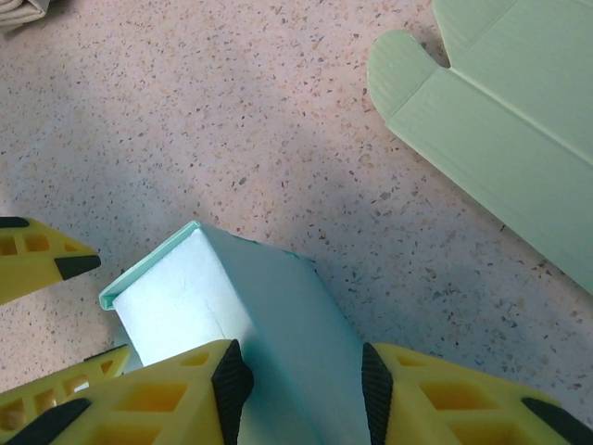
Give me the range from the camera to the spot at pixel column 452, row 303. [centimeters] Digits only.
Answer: 16.7
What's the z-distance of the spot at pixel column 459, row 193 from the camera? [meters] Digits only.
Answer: 0.173
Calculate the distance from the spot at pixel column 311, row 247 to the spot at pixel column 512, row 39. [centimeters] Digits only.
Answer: 13.9
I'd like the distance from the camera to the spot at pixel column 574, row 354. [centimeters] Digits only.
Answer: 14.7
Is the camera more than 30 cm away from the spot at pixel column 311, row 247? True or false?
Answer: false
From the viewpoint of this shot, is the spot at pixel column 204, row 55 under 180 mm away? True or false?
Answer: false
